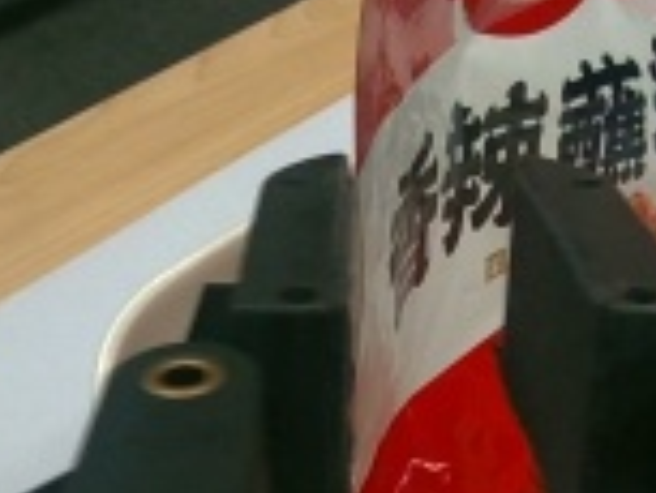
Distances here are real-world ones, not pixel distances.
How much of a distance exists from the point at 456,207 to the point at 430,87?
31 mm

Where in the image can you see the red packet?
(538, 139)

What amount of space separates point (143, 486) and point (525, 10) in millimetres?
116

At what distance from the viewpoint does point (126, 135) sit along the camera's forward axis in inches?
14.82

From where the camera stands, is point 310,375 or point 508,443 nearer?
point 310,375

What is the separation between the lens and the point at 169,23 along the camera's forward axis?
5.429 ft

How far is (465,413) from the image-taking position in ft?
0.529

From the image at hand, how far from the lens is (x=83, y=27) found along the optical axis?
5.494ft

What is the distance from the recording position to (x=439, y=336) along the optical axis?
15.9 centimetres

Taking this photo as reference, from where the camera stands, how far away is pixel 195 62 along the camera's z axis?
1.344ft

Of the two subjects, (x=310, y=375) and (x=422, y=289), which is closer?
(x=310, y=375)

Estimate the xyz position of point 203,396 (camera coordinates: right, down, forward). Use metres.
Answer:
(-0.010, 0.012, 0.074)

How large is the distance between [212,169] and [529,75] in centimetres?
21.1

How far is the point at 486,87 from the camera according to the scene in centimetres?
15.3

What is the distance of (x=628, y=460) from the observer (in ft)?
0.267

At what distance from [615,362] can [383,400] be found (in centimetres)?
7.0

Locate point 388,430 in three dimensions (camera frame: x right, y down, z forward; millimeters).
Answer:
(10, 30, 148)
